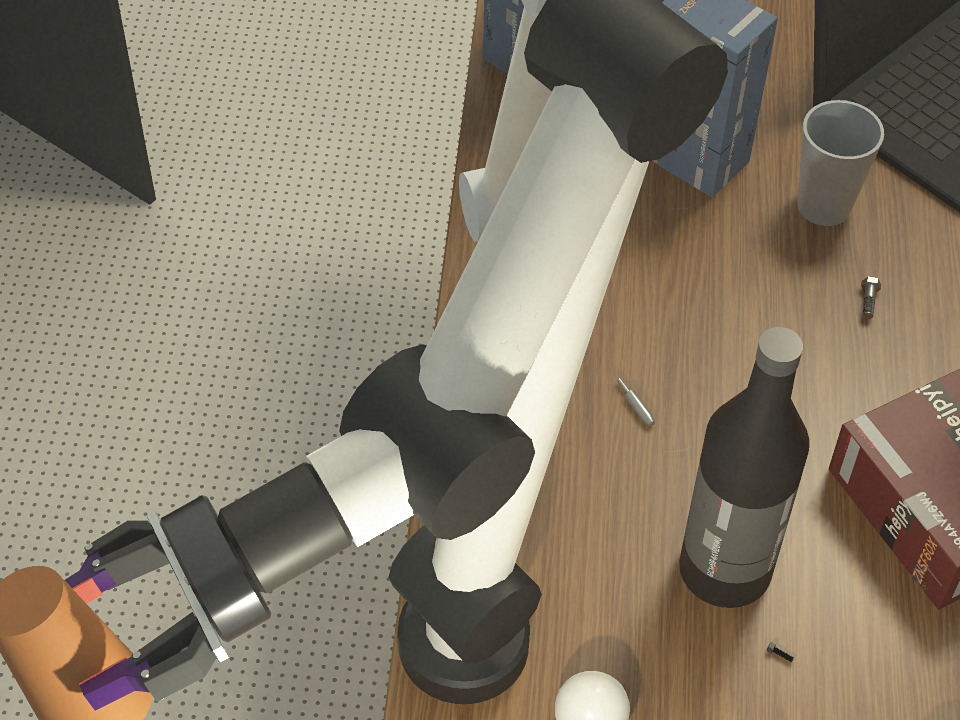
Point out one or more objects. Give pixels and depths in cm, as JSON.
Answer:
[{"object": "bottle", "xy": [747, 481], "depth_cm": 130.9}, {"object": "bolt", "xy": [870, 295], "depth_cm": 163.4}]

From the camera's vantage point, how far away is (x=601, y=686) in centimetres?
135.3

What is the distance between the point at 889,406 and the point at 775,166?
0.339 m

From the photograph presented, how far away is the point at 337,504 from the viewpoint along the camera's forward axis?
101.8 cm

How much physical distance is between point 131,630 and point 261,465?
0.963 feet

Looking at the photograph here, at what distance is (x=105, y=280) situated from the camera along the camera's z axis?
2669 millimetres

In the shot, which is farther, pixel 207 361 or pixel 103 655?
pixel 207 361

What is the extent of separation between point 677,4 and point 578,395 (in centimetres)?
35.6

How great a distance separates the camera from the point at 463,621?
1309mm

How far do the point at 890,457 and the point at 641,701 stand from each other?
28.3cm

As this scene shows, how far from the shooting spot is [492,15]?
176.5cm

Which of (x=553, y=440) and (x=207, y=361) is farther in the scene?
(x=207, y=361)

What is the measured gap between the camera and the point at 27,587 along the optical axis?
3.260 ft

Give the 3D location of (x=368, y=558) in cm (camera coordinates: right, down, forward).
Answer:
(-14.7, 26.2, 239.7)

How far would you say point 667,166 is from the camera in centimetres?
173.2

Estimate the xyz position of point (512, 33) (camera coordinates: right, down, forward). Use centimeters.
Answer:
(3.2, -31.6, 176.2)

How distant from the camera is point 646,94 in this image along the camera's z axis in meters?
0.974

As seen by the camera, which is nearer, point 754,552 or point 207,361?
point 754,552
